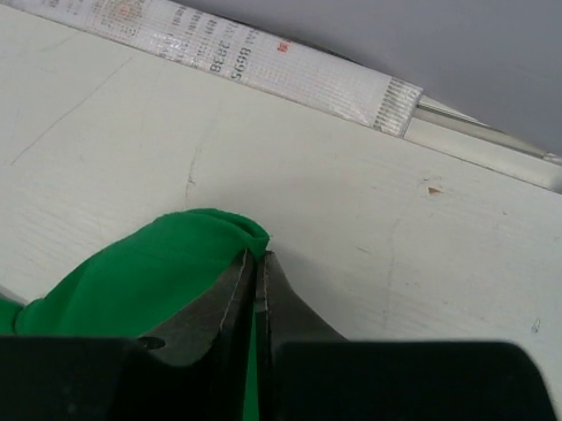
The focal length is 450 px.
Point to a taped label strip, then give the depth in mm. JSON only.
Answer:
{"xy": [207, 38], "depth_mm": 294}

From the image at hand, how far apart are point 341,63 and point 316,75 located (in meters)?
0.02

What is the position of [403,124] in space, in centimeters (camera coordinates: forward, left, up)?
(26.4, -7.1, 5.0)

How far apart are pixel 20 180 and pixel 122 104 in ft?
0.26

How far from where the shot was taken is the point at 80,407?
3.1 centimetres

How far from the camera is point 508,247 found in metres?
0.23

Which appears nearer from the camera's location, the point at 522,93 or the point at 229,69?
the point at 522,93

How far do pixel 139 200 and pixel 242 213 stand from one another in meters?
0.06

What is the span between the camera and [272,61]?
0.929 ft

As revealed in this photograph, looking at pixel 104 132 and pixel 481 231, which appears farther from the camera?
pixel 104 132

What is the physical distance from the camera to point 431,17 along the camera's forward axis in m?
0.21

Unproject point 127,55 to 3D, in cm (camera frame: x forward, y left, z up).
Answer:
(28.7, 9.9, 9.9)

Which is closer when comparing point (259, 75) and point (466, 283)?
point (466, 283)

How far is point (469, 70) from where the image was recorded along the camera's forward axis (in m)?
0.23

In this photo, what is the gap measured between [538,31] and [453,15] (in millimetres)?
37

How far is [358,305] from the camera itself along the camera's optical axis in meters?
0.23

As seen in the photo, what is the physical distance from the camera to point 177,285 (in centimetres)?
20.9

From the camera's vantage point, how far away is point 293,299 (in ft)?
0.34
